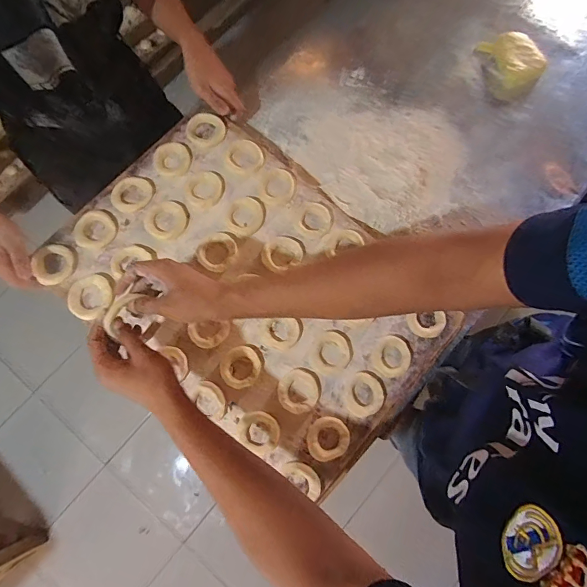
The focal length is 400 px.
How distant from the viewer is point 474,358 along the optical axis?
585mm

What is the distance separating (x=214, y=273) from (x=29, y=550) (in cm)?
135.5

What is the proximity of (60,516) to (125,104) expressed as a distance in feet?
4.691

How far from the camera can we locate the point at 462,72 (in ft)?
2.693

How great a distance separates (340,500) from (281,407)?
916mm

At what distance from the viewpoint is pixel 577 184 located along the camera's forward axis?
0.759 meters

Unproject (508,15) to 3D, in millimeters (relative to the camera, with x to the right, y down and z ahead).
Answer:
(455, -588, 855)

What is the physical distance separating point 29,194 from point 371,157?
5.359 ft

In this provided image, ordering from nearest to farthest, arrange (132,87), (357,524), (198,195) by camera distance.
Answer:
(198,195) → (132,87) → (357,524)

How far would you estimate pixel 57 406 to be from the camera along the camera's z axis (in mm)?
1597

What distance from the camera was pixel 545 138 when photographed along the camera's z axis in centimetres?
79.1

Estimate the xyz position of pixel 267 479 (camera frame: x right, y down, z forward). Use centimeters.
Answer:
(-3.0, 21.7, 47.0)

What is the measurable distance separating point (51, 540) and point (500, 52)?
76.68 inches

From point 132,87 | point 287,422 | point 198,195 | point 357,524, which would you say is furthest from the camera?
point 357,524

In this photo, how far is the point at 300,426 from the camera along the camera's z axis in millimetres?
615

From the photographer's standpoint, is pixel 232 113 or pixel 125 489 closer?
pixel 232 113

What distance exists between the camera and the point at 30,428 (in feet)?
5.156

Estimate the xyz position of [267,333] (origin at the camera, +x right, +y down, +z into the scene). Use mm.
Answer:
(-42, 63, 645)

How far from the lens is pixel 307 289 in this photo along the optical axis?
0.469 meters

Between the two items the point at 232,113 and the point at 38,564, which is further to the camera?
the point at 38,564

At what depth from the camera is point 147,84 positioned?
858 mm

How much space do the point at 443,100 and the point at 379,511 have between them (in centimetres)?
122.9

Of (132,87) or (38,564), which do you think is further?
(38,564)
